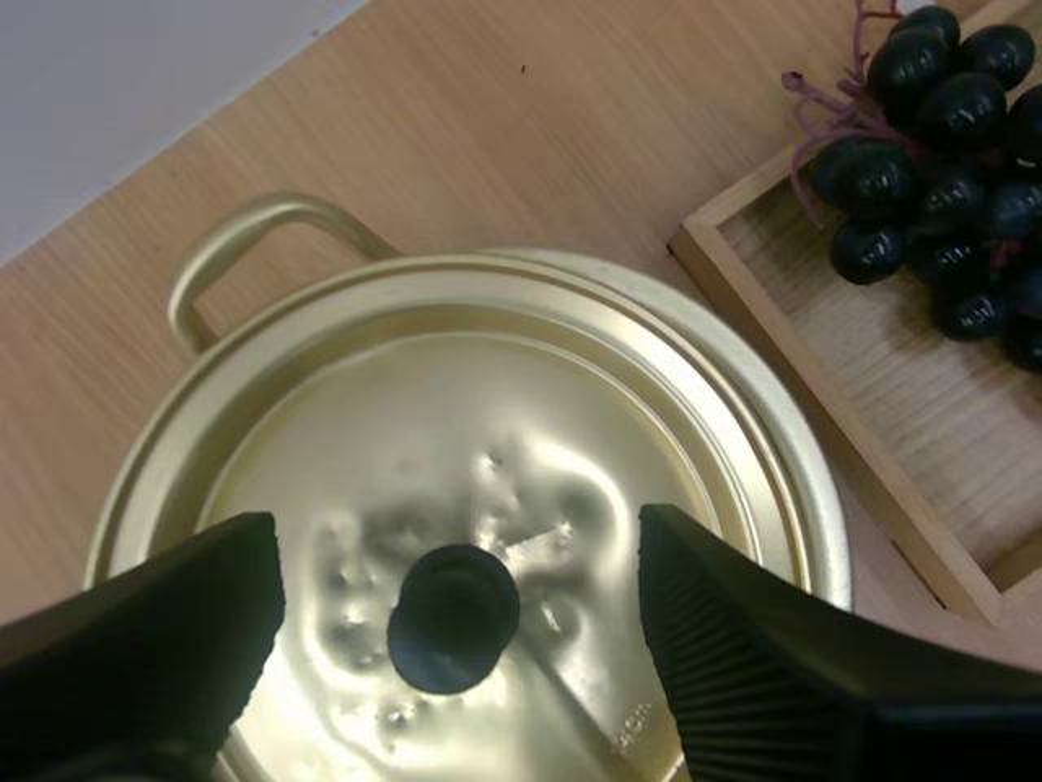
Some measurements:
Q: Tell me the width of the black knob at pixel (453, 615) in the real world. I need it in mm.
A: 25 mm
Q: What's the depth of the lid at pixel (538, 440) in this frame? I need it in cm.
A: 15.8 cm
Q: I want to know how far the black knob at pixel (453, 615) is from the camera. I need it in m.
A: 0.125 m
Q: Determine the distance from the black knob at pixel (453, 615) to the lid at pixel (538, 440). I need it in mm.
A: 49 mm
